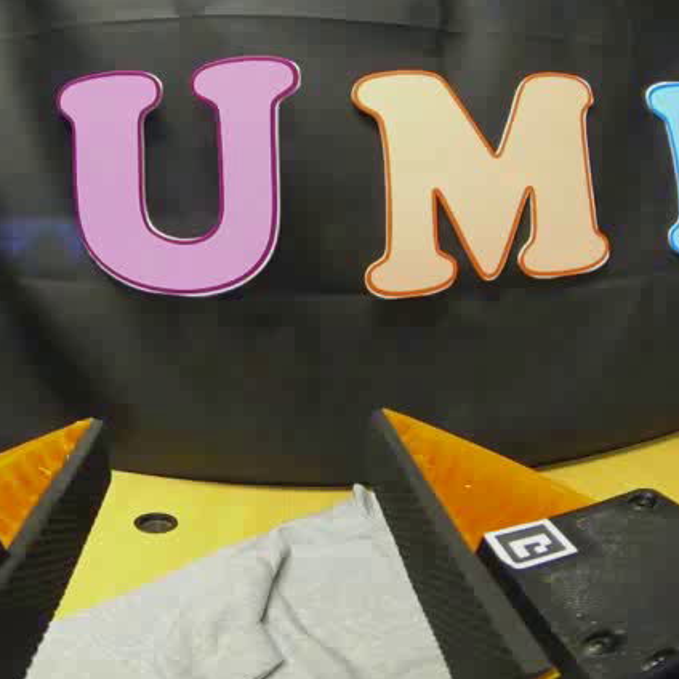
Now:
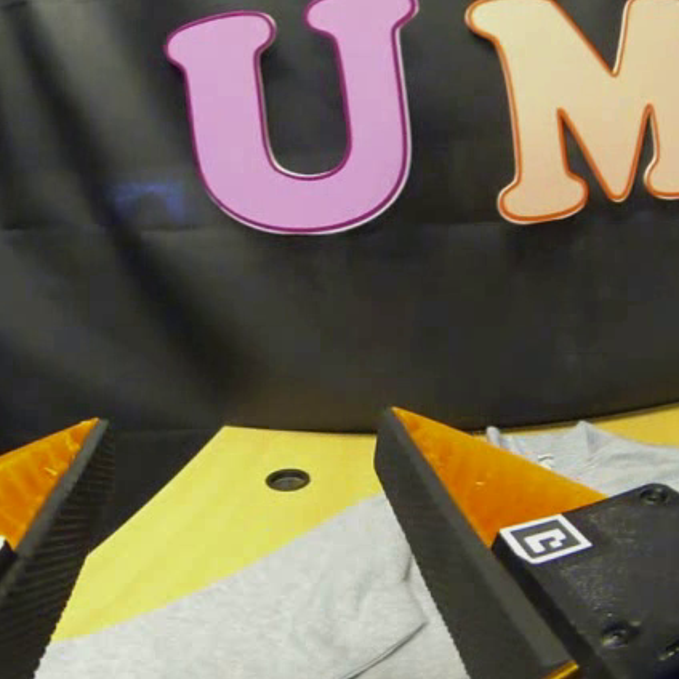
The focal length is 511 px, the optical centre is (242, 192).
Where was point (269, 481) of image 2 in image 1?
[137, 523]
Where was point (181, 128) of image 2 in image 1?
[65, 181]
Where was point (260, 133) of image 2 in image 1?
[138, 193]
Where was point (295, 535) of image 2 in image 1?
[159, 574]
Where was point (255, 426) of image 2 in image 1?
[125, 470]
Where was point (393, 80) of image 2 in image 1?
[268, 153]
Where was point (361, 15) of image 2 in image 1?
[244, 85]
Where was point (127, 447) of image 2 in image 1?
hidden
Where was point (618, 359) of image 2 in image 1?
[486, 423]
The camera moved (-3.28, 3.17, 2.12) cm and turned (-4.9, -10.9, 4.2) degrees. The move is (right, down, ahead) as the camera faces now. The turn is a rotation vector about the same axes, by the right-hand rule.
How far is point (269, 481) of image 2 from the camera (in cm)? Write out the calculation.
Match in image 1: (137, 523)
Lens distortion: too large to triangulate
Depth by eye ≈ 50.8 cm
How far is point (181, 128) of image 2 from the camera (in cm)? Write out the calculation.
Match in image 1: (65, 181)
Lens distortion: too large to triangulate
Depth by eye ≈ 65.0 cm
